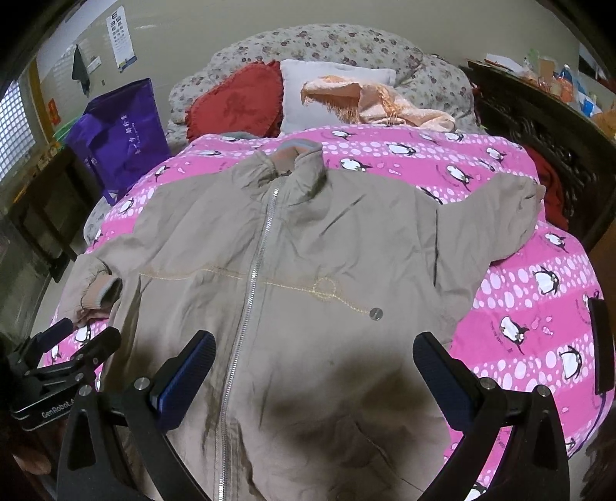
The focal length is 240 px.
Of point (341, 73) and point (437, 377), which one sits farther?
point (341, 73)

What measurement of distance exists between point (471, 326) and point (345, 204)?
0.726ft

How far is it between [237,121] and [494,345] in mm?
904

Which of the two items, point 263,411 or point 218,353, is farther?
point 218,353

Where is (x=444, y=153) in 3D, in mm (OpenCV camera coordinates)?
(257, -216, 373)

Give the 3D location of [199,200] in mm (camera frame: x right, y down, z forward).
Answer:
(-170, -95, 320)

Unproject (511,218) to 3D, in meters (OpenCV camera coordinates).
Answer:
(0.317, -0.072, 0.272)

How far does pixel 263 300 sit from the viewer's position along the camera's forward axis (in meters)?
0.266

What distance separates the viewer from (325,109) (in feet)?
2.065

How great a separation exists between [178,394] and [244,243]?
240mm

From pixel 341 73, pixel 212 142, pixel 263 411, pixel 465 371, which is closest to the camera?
pixel 465 371

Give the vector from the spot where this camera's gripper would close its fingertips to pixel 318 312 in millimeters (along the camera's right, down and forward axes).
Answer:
(5, 17, 127)

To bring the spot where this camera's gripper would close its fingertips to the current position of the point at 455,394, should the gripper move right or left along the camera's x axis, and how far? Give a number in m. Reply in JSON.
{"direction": "right", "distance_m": 0.050}

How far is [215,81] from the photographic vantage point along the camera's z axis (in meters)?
0.714

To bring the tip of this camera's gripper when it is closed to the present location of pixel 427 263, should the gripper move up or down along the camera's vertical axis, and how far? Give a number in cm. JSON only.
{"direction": "up", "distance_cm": 3.7}

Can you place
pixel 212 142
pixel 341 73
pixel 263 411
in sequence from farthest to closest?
1. pixel 341 73
2. pixel 212 142
3. pixel 263 411

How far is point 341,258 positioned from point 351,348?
106 mm

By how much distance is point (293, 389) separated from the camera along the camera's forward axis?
0.674ft

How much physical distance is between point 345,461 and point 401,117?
2.490 ft

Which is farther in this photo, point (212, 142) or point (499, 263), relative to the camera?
point (212, 142)

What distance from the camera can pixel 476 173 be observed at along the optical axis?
0.341 meters

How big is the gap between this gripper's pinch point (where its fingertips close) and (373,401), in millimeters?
114

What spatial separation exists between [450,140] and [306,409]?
1.992ft

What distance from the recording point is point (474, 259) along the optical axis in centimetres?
23.1

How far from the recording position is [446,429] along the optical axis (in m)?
0.162

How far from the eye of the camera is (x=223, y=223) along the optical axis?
0.305 metres

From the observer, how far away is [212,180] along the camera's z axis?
33.4 centimetres
